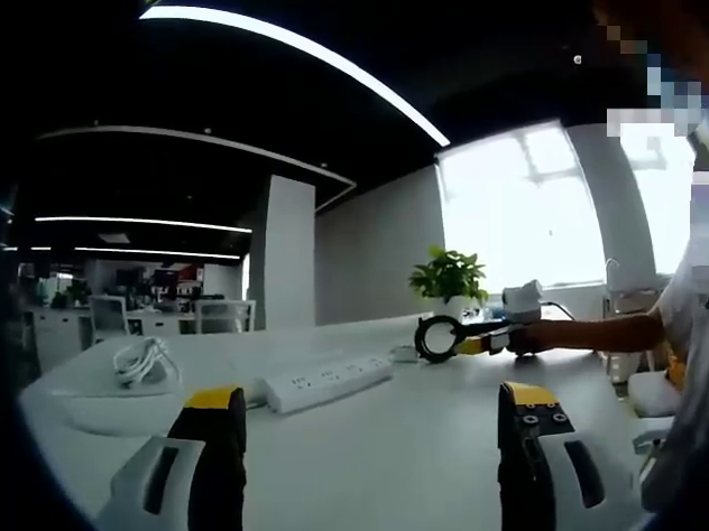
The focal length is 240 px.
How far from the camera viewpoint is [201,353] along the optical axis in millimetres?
480

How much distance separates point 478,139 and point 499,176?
0.499 meters

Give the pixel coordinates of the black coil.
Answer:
[441, 338]

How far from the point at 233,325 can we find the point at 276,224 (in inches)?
66.28

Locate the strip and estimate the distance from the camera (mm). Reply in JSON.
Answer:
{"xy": [331, 382], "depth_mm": 276}

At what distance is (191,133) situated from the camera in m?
1.943

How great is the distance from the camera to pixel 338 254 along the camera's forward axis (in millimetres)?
3649

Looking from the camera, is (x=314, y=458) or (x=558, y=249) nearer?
(x=314, y=458)

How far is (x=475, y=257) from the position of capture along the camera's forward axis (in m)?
0.956

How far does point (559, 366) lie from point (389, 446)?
31.5 centimetres

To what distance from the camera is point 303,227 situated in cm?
312.8

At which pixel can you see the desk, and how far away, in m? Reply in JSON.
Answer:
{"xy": [401, 456], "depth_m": 0.138}

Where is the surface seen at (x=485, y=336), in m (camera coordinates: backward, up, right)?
(-0.340, -0.117, 0.217)

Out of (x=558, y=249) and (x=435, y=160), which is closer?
(x=558, y=249)

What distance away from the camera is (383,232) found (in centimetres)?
306.3

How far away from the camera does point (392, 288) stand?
2.866 meters

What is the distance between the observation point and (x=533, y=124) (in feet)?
5.296

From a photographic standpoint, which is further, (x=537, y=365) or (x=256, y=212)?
(x=256, y=212)

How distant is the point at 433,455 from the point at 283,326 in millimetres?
2828

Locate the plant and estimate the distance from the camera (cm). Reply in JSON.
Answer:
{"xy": [448, 277], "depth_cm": 95.3}

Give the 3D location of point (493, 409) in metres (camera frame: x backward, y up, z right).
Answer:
(-0.188, -0.153, 0.148)
